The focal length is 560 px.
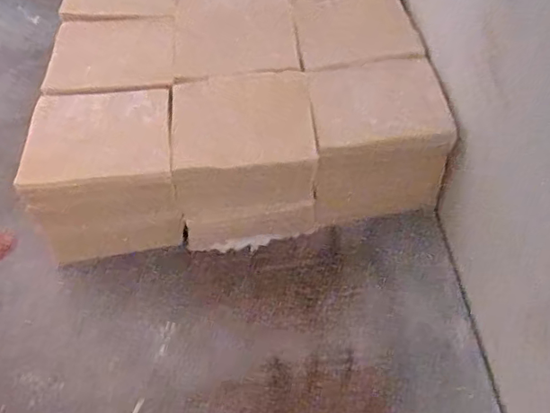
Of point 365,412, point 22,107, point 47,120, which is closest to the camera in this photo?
point 365,412

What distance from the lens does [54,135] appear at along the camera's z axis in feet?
1.032

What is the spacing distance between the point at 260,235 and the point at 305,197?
4.2 centimetres

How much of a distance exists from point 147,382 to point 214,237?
0.300 feet

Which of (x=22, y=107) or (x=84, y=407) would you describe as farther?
(x=22, y=107)

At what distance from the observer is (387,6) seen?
371mm

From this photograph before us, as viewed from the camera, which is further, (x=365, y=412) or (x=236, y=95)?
(x=236, y=95)

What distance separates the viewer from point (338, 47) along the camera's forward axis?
0.362 m

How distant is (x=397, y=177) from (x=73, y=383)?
21.8cm

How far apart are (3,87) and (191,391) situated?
0.283 m

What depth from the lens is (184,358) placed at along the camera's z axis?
31.1 centimetres

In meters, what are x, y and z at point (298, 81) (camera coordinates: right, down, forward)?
(0.015, -0.078, 0.347)

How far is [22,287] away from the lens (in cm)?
33.3

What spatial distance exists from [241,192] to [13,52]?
0.878 ft

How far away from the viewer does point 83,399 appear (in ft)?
0.977

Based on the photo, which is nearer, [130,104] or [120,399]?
[120,399]

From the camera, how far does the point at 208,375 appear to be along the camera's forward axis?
0.305 metres

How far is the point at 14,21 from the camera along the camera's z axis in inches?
18.48

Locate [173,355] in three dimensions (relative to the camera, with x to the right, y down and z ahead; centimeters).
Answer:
(-5.7, 8.4, 31.2)

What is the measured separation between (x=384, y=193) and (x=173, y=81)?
0.148 meters

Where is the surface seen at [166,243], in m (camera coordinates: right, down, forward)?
(-0.067, 0.023, 0.342)

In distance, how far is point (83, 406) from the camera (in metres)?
0.295

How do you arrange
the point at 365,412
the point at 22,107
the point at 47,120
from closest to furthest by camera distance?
the point at 365,412
the point at 47,120
the point at 22,107
